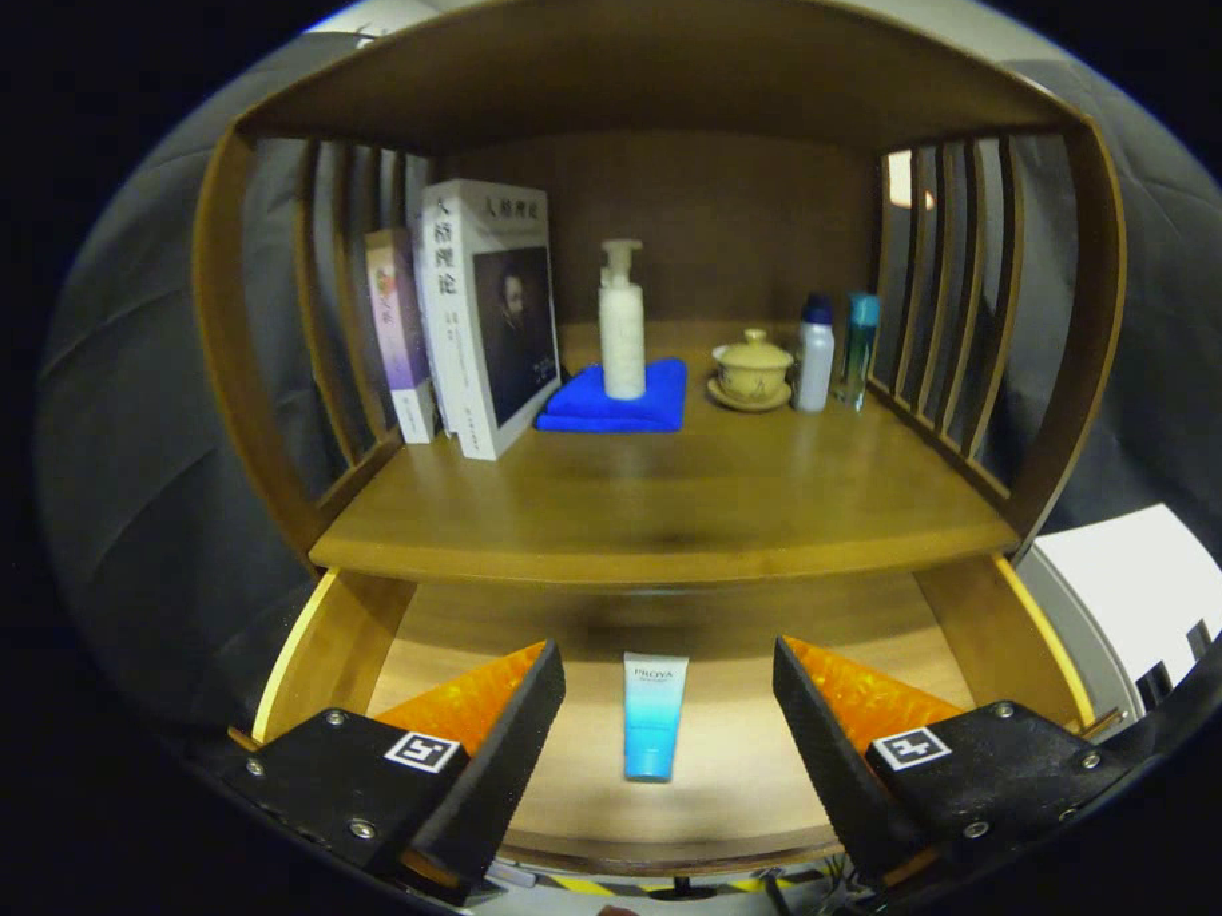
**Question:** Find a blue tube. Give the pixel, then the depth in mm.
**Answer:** (x=653, y=716), 256 mm

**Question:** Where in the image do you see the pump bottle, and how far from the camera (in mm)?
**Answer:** (x=622, y=322), 394 mm

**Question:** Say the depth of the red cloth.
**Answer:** Red cloth not visible.

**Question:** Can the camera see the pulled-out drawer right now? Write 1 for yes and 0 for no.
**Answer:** 1

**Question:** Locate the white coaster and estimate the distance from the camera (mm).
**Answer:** Not in the image.

